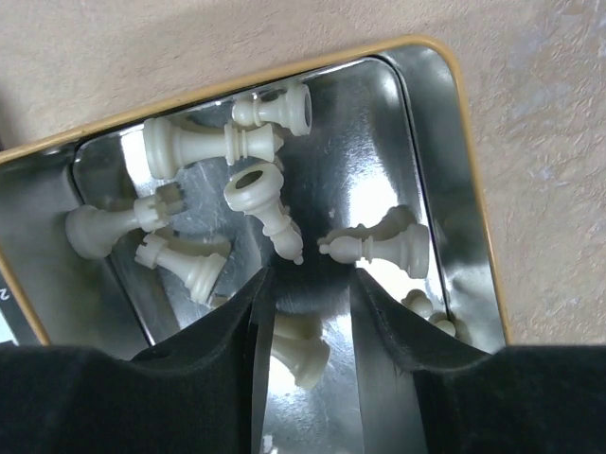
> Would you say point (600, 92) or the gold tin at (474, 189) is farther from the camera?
point (600, 92)
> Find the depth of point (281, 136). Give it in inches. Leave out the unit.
5.3
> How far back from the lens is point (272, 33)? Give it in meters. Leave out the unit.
0.132
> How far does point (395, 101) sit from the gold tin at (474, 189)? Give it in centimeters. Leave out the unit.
5.2
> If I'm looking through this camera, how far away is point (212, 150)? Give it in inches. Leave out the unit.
5.0
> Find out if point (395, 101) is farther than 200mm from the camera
No
